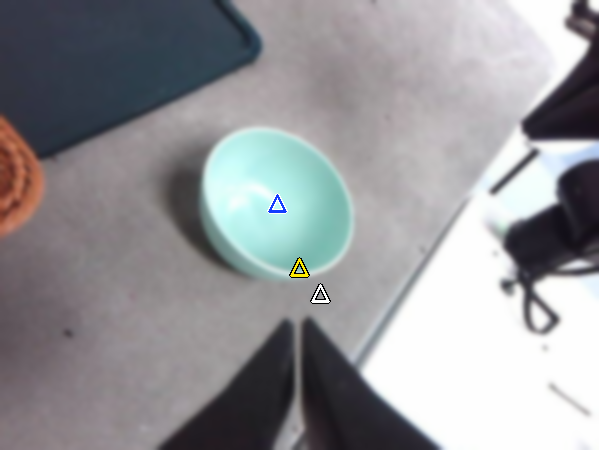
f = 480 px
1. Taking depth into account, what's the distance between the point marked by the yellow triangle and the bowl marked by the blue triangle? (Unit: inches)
3 inches
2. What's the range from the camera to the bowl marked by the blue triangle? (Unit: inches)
16 inches
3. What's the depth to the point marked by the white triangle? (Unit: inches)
16 inches
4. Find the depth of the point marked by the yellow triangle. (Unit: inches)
14 inches
